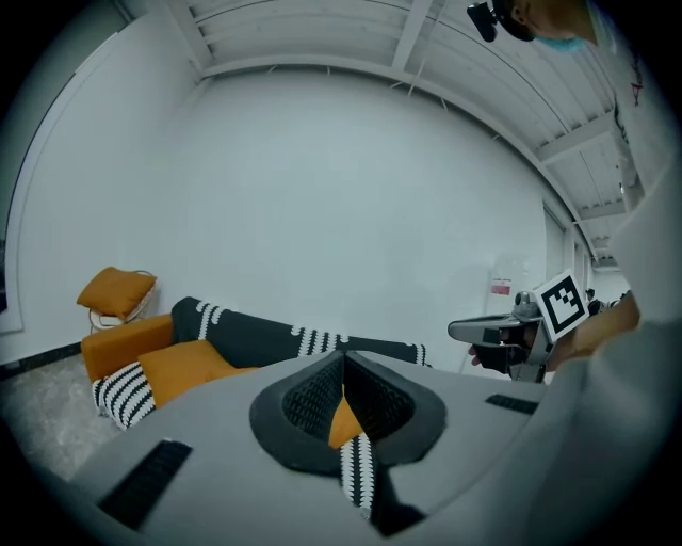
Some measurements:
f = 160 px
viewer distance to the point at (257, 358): 73.1 cm
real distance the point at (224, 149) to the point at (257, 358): 138.3 cm
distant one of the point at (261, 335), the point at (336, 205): the point at (336, 205)
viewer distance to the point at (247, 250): 84.2 cm
